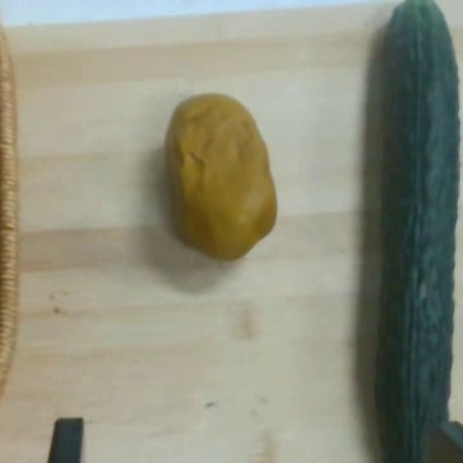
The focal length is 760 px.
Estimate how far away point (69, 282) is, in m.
0.432
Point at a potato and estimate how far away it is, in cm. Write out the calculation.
Position in the image: (217, 157)
Edge pixels: (206, 94), (235, 258)
Size in pixels = √((235 − 206)² + (258 − 94)²) = 167 px
True size ≈ 9.1 cm
Depth = focal length × true size ÷ size in pixels = 760 × 9.1 ÷ 167 = 41.4 cm
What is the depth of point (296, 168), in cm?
45.3
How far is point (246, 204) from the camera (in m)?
0.387
